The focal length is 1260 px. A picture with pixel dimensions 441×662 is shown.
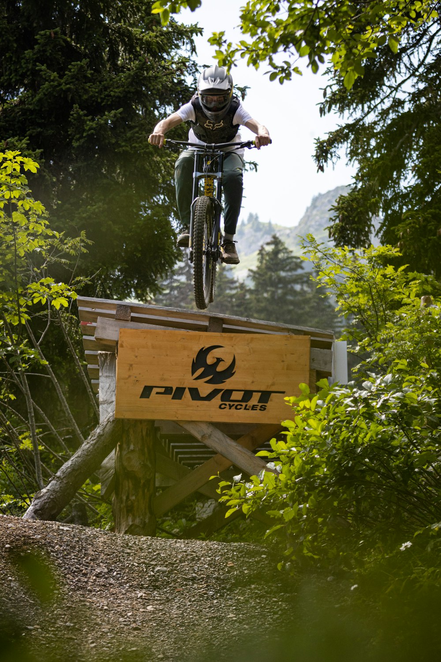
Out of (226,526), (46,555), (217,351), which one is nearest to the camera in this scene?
(46,555)

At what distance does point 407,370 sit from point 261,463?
4551 mm

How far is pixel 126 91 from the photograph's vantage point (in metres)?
23.2

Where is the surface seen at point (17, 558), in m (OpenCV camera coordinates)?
(-1.46, 1.63, 9.07)

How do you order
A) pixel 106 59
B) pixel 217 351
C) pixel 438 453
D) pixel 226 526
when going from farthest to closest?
pixel 106 59
pixel 226 526
pixel 217 351
pixel 438 453

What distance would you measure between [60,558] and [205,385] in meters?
4.69

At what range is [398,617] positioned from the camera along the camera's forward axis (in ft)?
24.0

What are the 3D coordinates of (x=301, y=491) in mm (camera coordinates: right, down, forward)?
(502, 994, 7832)

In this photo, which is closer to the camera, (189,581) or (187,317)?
(189,581)

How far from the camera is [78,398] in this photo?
26.7 m

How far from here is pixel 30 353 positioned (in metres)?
14.9

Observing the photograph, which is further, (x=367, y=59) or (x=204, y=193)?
(x=367, y=59)

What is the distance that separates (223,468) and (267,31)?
26.0ft

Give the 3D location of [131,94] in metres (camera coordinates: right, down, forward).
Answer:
(-1.65, -4.37, 23.37)

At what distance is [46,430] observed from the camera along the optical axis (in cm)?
2637

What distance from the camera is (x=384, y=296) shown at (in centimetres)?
1622

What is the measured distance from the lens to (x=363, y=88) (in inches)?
888

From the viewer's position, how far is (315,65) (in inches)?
297

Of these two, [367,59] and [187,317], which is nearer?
[187,317]

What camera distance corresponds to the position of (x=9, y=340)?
18.7 metres

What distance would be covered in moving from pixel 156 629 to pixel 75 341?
16.0m

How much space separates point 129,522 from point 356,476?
6824 mm

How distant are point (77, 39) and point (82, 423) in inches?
314
